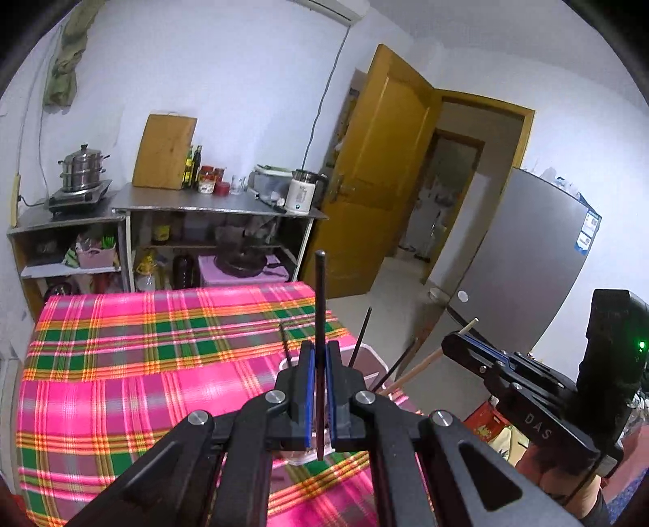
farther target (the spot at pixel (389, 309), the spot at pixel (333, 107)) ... the spot at pixel (389, 309)
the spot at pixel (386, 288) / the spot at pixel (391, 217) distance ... 3 feet
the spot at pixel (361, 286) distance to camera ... 7 feet
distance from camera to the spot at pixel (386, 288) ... 9 feet
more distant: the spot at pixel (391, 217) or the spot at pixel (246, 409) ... the spot at pixel (391, 217)
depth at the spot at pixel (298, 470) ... 1 foot
